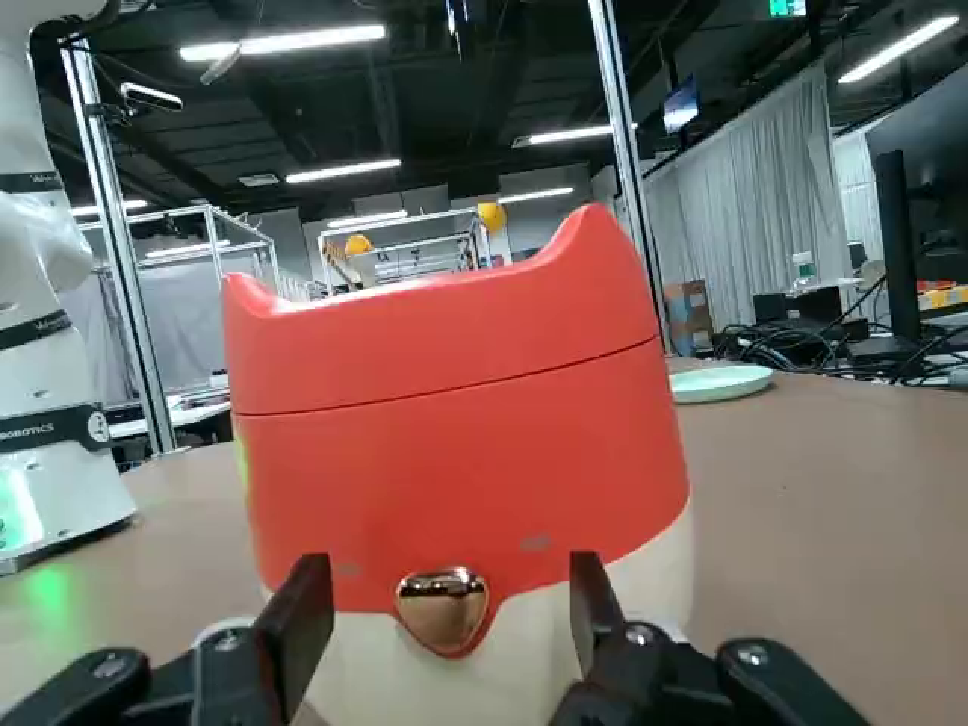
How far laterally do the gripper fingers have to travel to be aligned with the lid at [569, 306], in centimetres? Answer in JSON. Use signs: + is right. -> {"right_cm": 3.3}
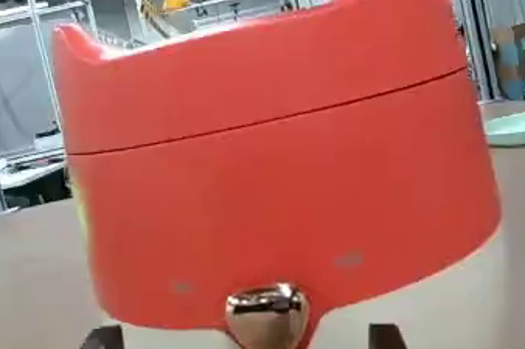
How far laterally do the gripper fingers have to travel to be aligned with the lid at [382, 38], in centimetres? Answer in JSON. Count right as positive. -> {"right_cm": 4.0}
